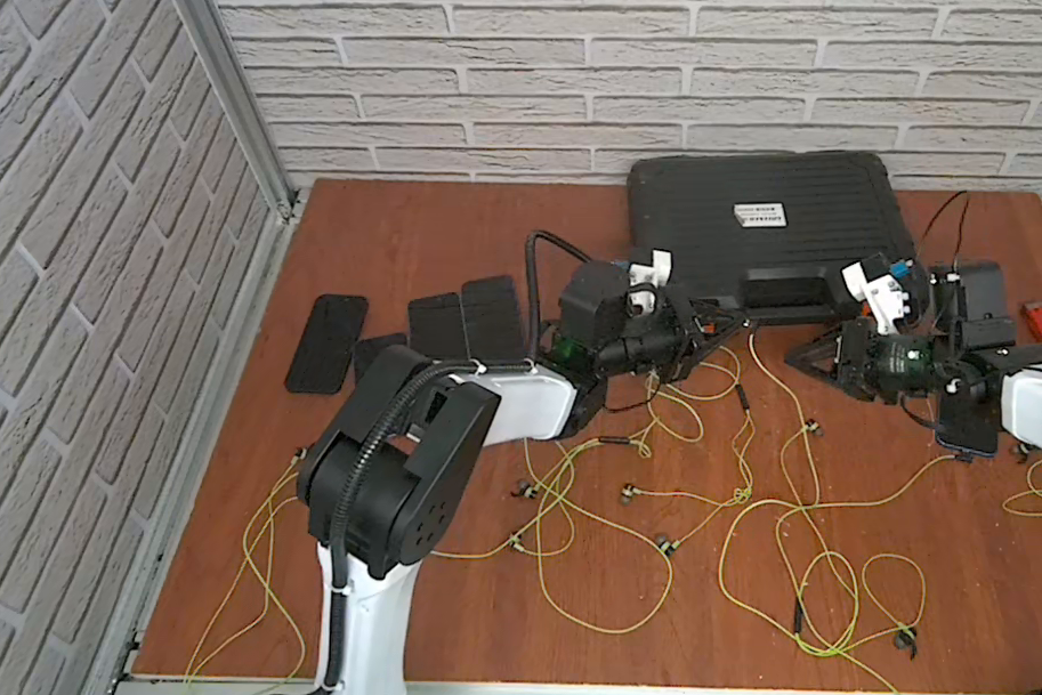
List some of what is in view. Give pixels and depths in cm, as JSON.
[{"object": "yellow-green earphone cables tangle", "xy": [730, 459], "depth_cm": 96.8}, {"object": "black smartphone blue edge", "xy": [974, 412], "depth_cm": 71.0}, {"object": "black plastic tool case", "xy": [750, 232], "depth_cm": 110.5}]
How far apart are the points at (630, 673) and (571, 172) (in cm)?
70.3
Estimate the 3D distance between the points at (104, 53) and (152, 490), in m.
0.49
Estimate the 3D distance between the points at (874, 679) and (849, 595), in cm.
8.3
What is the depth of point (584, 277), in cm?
79.3
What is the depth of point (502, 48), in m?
1.08
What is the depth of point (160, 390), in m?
0.97
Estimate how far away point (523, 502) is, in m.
0.93
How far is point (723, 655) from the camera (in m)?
0.83
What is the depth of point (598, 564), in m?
0.89
